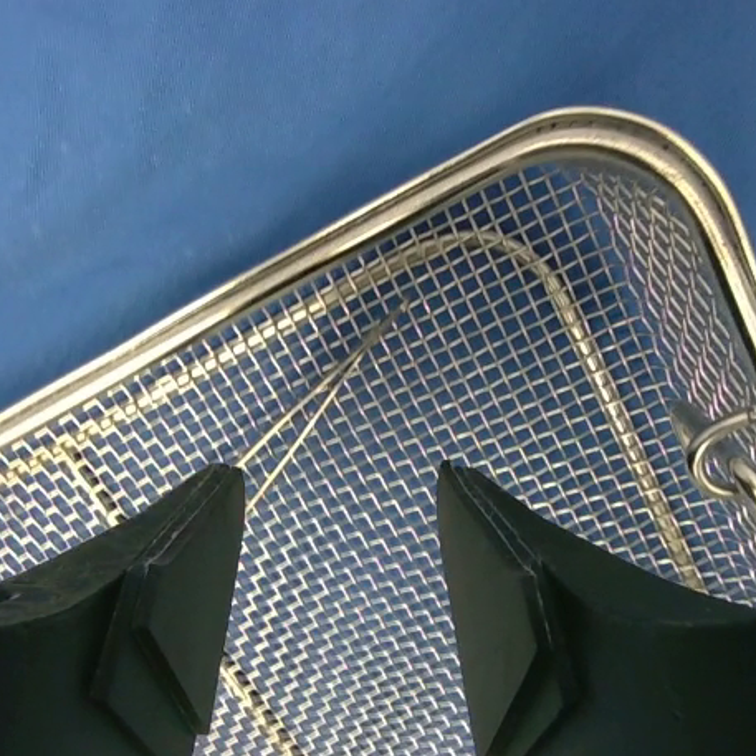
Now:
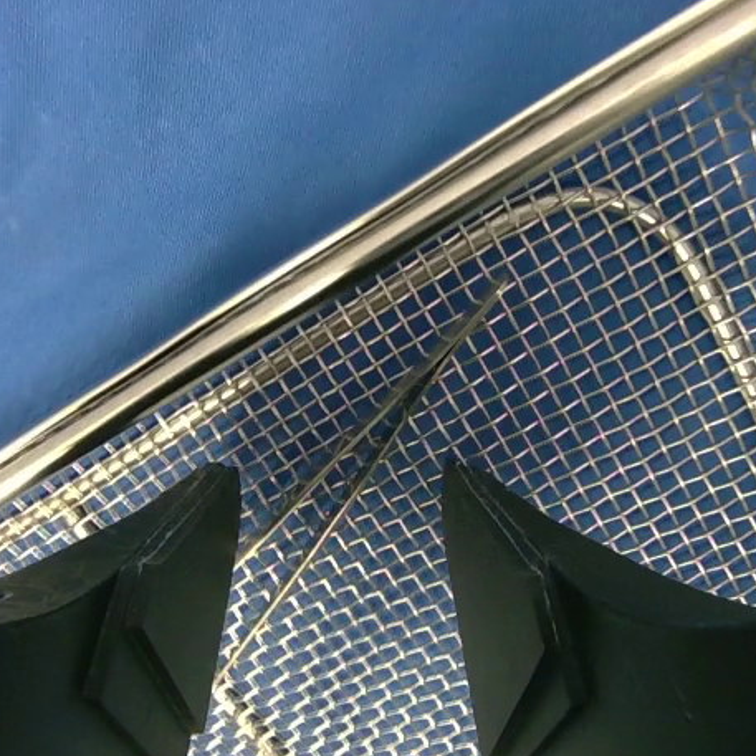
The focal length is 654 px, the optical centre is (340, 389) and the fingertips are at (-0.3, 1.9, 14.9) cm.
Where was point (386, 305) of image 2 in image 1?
[320, 310]
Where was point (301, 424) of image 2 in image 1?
[252, 399]
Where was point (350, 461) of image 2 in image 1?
[289, 431]
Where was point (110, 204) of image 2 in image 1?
[111, 218]
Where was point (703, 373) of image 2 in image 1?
[566, 380]
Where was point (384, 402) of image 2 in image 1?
[315, 387]
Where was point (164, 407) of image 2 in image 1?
[145, 377]
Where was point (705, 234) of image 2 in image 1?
[568, 272]
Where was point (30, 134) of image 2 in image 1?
[52, 162]
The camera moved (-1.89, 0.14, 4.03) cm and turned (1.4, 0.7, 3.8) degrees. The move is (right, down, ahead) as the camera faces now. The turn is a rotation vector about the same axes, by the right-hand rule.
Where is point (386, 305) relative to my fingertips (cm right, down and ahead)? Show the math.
In image 1: (320, 310)
Lens distortion: small
Corrected for the turn = (320, 310) rotated by (-1.4, -0.7, -3.8) degrees = (307, 328)
Shift in x = 307 − 386 = -79 px
Pixels from centre = 307 − 340 = -33 px
Depth = (focal length × move right − pixels from centre × move ahead) / shift = (654 × (-1.89) − (-33) × 4.03) / (-79) = (-1236.06 − (-132.99)) / (-79) = -1103.07 / (-79) = 14.0 cm
Right of the camera = (x − centre x) × depth / focal length = (386 − 340) × 14.0 / 654 = 1.0 cm
Down from the camera = (y − centre y) × depth / focal length = (305 − 389) × 14.0 / 654 = -1.8 cm
Offset = (right, down, depth) − fingertips = (1.0, -1.8, 14.0) − (-0.3, 1.9, 14.9) = (1.3, -3.7, -0.9) cm
Would closing now pinch that exact spot? no
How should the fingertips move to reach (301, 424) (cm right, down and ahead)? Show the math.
In image 1: (252, 399)
Lens distortion: small
Corrected for the turn = (252, 399) rotated by (-1.4, -0.7, -3.8) degrees = (245, 421)
Shift in x = 245 − 301 = -56 px
Pixels from centre = 245 − 340 = -95 px
Depth = (focal length × move right − pixels from centre × move ahead) / shift = (654 × (-1.89) − (-95) × 4.03) / (-56) = (-1236.06 − (-382.85)) / (-56) = -853.21 / (-56) = 15.2 cm
Right of the camera = (x − centre x) × depth / focal length = (301 − 340) × 15.2 / 654 = -0.9 cm
Down from the camera = (y − centre y) × depth / focal length = (424 − 389) × 15.2 / 654 = 0.8 cm
Offset = (right, down, depth) − fingertips = (-0.9, 0.8, 15.2) − (-0.3, 1.9, 14.9) = (-0.6, -1.1, 0.3) cm
Would closing now pinch that exact spot? maybe
